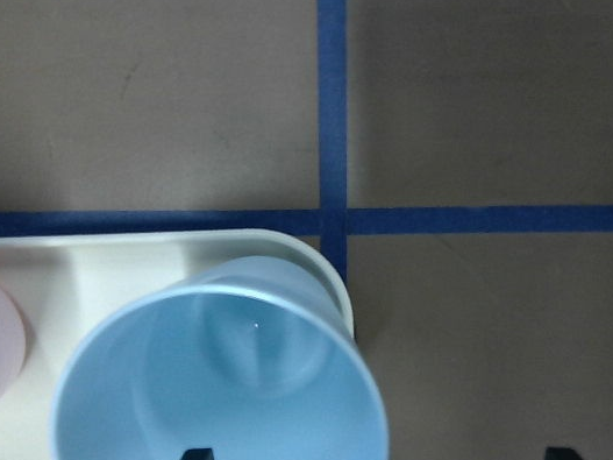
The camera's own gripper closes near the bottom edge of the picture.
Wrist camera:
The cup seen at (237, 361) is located 72 millimetres from the end effector's fingertips.
